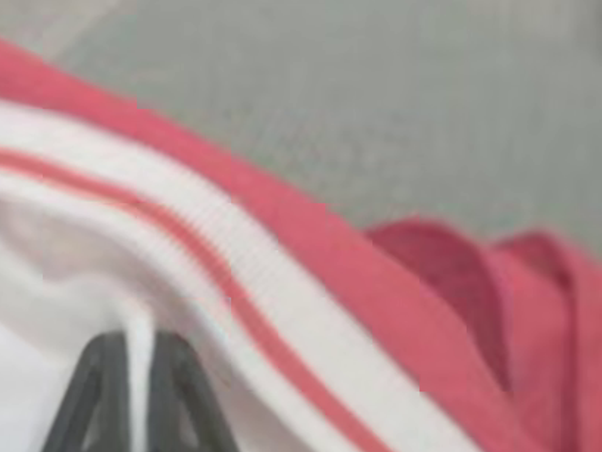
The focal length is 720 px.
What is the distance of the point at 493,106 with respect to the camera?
260mm

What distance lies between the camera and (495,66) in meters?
0.277

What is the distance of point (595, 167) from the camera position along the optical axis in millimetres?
251

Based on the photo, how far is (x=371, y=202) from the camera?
0.214 metres

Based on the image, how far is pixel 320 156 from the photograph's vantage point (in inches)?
8.78

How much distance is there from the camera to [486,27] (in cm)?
29.6

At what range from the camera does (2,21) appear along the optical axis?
75.8 centimetres

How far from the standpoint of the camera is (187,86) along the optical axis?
0.761ft

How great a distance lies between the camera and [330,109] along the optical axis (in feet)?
0.786
